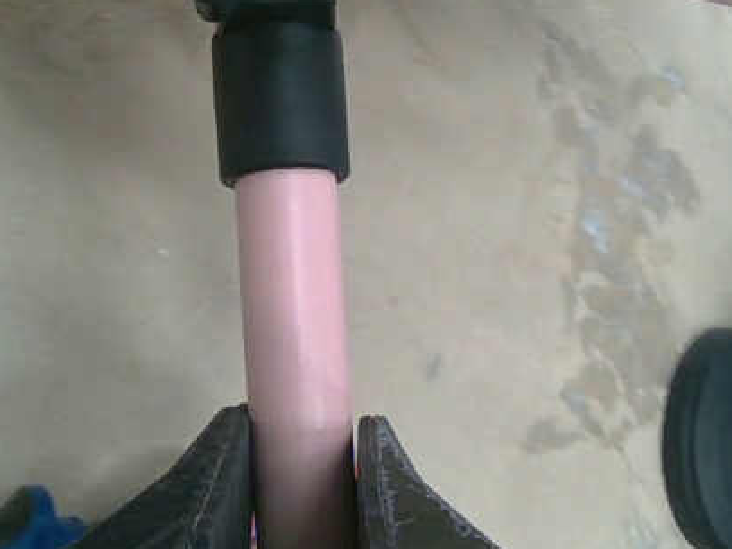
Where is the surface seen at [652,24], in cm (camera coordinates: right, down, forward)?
(13.3, -11.6, 36.4)

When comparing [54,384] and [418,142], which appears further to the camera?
[418,142]

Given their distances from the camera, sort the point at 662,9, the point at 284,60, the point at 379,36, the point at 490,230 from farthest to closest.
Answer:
the point at 662,9, the point at 490,230, the point at 379,36, the point at 284,60

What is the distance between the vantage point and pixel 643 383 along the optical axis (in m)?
0.34

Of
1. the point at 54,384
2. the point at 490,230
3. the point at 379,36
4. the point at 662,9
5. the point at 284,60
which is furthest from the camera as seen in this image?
the point at 662,9

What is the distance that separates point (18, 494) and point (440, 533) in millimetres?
121

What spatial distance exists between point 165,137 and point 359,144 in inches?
2.62

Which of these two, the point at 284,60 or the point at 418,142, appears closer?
the point at 284,60

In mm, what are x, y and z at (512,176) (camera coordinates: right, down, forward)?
(55, -37, 294)

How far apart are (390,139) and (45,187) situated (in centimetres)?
11.4

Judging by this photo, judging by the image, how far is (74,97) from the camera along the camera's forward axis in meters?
0.19

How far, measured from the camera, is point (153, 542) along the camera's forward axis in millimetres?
82

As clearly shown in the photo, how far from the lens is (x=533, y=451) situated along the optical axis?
290mm

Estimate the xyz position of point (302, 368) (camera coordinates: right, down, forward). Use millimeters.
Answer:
(-10, 15, 126)

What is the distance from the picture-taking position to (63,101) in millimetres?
190

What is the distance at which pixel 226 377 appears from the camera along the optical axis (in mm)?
212

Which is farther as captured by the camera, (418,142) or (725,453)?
(725,453)

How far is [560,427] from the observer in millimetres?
300

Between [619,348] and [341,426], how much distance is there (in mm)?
229

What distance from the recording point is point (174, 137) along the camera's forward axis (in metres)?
0.21

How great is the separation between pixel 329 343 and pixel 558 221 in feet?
0.66

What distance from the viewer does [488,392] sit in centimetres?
27.6

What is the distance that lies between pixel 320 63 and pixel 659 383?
0.27 meters
